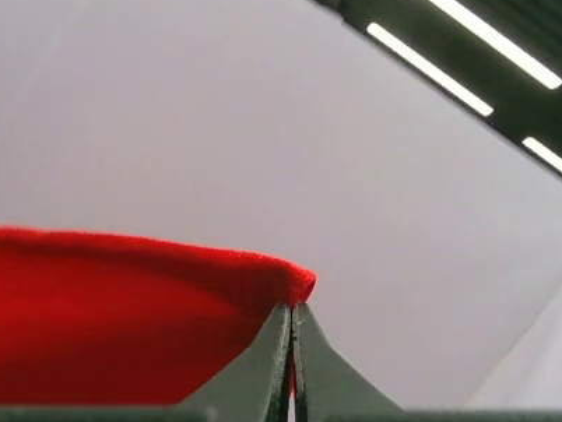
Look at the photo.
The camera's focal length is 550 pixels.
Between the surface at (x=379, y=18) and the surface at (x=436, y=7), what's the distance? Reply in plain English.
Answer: They're about 29.4 inches apart.
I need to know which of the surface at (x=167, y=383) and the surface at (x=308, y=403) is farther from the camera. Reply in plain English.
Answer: The surface at (x=167, y=383) is farther.
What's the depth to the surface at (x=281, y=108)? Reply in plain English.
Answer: Estimated at 31.7 inches.
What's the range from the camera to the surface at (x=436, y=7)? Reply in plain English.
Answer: Somewhere near 131.2 inches.
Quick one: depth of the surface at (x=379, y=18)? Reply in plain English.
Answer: Close to 158.5 inches.
